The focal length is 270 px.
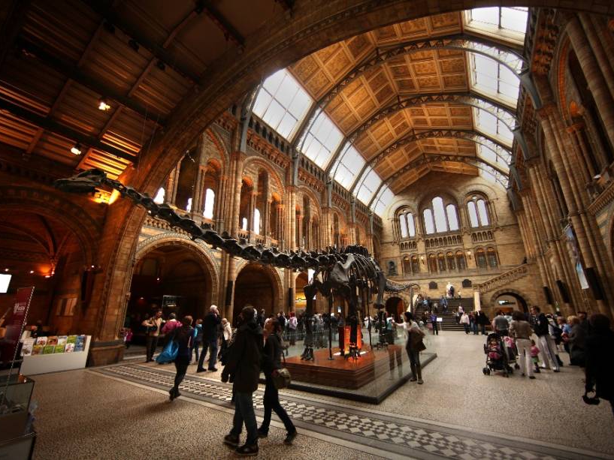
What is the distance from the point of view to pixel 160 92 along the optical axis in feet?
29.1

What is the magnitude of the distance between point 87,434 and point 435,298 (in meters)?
27.8

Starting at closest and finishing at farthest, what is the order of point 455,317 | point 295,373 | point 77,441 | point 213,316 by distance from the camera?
point 77,441, point 295,373, point 213,316, point 455,317

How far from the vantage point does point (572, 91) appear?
8.92m

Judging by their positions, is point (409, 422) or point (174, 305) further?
point (174, 305)

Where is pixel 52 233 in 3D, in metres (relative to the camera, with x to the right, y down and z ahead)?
(-12.25, 0.15, 12.83)

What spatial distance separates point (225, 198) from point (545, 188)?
52.2 feet

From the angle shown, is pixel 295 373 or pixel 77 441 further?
pixel 295 373

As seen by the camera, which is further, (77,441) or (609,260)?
(609,260)

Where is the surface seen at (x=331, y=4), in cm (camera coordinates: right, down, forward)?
(57, -526, 632)

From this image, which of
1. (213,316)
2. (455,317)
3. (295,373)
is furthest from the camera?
(455,317)

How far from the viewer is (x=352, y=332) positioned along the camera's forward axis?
6.38 m

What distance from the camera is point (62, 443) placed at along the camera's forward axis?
3088 mm

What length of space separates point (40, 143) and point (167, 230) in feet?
15.0

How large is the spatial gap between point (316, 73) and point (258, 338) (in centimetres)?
1717

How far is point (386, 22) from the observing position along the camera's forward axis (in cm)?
591

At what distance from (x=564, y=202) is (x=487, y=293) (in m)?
11.8

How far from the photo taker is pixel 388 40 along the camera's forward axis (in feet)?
51.8

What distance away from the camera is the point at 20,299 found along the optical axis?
2.96 metres

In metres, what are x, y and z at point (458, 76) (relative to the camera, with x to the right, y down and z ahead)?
(9.83, -9.94, 17.66)

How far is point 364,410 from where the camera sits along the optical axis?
4.12m

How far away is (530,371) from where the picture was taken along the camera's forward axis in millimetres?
5674

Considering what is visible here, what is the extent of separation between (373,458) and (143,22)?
34.7 ft
